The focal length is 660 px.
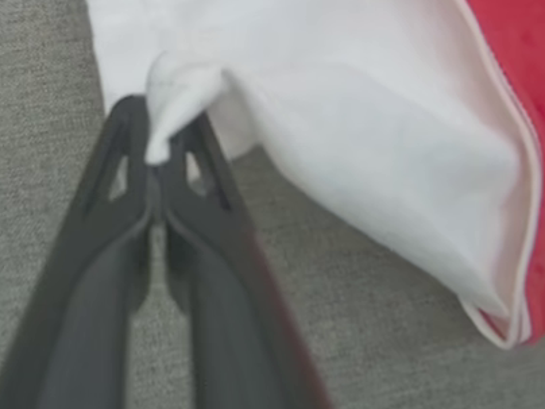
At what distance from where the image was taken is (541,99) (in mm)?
195

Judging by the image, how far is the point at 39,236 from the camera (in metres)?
0.157

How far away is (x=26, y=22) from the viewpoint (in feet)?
0.521

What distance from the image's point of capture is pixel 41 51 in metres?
0.160

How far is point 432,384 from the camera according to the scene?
186mm
